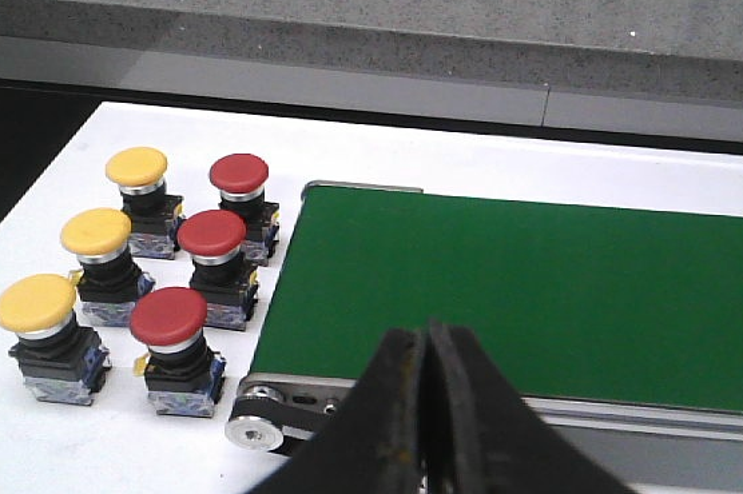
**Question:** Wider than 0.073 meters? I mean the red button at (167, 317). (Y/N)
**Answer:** N

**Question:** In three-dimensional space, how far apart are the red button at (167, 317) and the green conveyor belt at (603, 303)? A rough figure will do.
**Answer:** 0.23 meters

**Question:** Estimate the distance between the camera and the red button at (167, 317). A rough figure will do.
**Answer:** 0.34 meters

